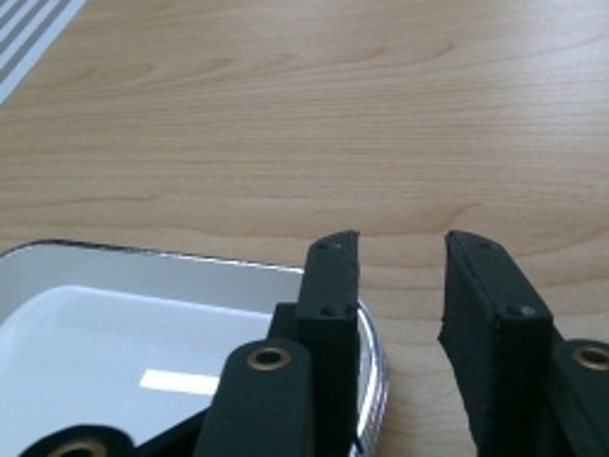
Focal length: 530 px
Given pixel x=194, y=100 and pixel x=593, y=90, return the one farther from the camera.
pixel x=194, y=100
How far is pixel x=593, y=90 located from pixel x=361, y=90, in cm?
9.8 cm
Estimate how far from the lens pixel x=523, y=342 is. (in cm)
6.9 cm
Roughly how far is pixel x=387, y=424 from pixel x=523, y=342 in the actual scene, in cm?
8.9 cm
Where along the depth axis is pixel x=387, y=424, counting from the camera, in cm?
14.8 cm
